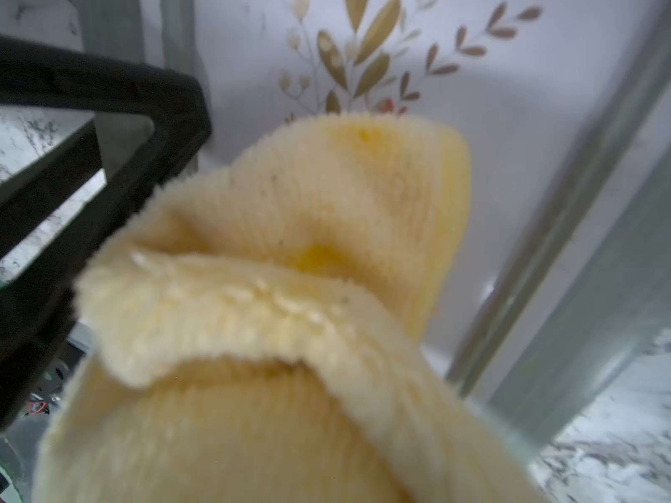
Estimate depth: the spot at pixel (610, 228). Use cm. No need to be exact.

8 centimeters

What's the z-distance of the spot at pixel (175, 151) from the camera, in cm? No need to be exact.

8 centimeters

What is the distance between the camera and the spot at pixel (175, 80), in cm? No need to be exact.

7 centimeters

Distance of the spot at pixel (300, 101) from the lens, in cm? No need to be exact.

8 centimeters

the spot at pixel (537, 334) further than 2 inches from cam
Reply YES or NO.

YES

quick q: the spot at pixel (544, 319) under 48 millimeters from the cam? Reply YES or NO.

NO

